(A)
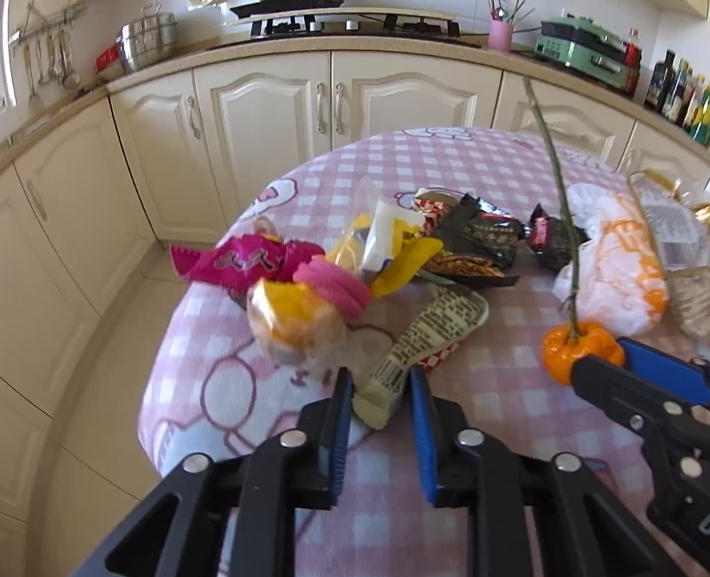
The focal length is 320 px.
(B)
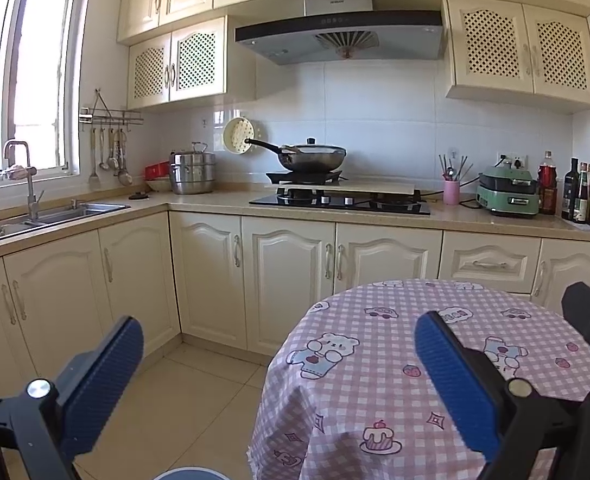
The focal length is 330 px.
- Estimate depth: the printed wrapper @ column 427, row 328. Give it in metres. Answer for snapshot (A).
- 0.139 m
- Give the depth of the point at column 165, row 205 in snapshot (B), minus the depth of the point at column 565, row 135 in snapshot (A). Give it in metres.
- 0.895 m
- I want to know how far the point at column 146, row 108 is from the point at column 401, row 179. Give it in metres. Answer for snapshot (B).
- 1.615 m
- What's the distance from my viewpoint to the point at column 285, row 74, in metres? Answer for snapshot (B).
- 1.784 m
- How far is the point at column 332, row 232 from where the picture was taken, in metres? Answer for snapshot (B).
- 1.302 m
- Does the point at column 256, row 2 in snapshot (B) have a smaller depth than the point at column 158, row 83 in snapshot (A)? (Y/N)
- N
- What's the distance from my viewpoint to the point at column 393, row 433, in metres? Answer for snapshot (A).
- 0.117 m
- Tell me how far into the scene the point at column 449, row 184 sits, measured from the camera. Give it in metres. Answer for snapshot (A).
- 0.246 m
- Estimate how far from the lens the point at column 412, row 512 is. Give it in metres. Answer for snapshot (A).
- 0.095 m
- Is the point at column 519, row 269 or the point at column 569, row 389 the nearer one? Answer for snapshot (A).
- the point at column 569, row 389
